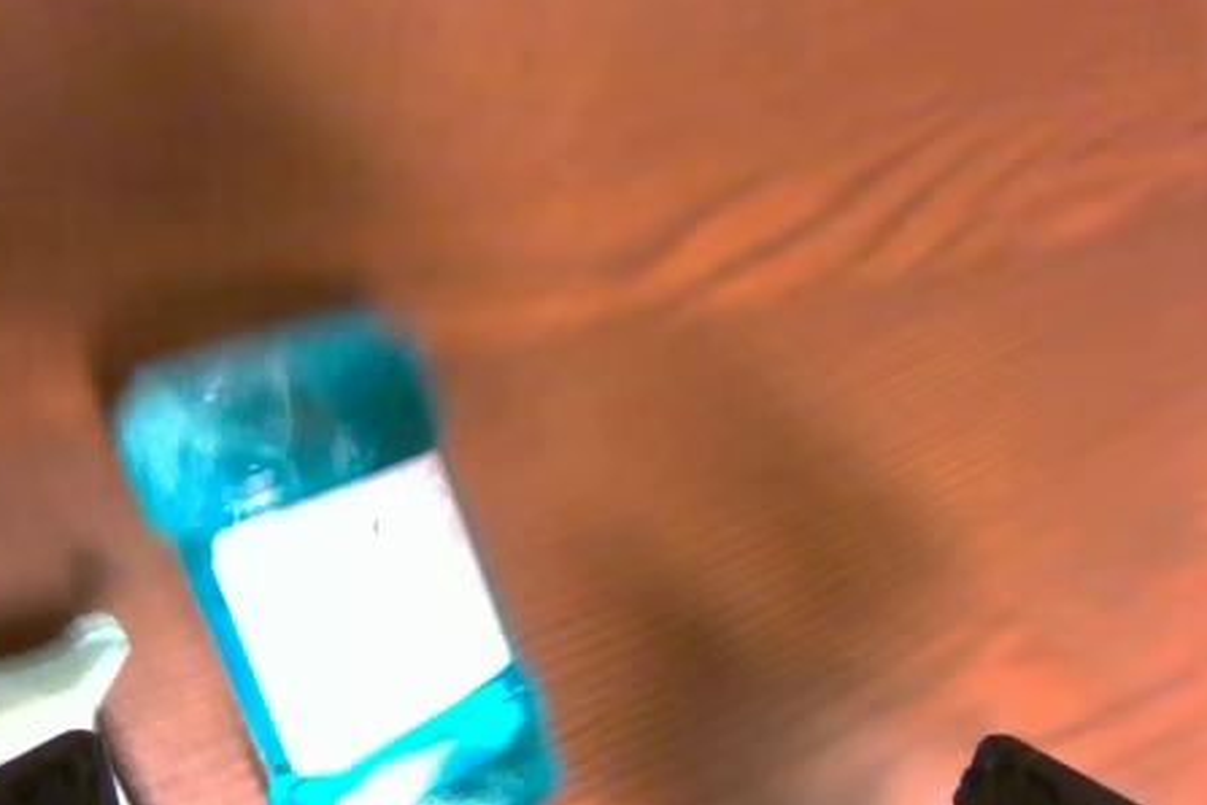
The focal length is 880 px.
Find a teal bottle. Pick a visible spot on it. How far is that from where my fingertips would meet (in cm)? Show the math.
Where the fingertips would meet: pixel (521, 784), depth ≈ 9.5 cm
Teal bottle: pixel (274, 422), depth ≈ 20.4 cm
Forward = object depth - fingertip depth = 20.4 - 9.5 = 10.9 cm
Right of the fingertips ≈ -5.9 cm
Down from the fingertips ≈ -4.6 cm
Total distance = √(forward² + right² + down²) = √(10.9² + (-5.9)² + (-4.6)²) = 13.2 cm
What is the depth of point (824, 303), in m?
0.350
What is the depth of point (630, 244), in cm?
30.5
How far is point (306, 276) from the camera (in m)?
0.248
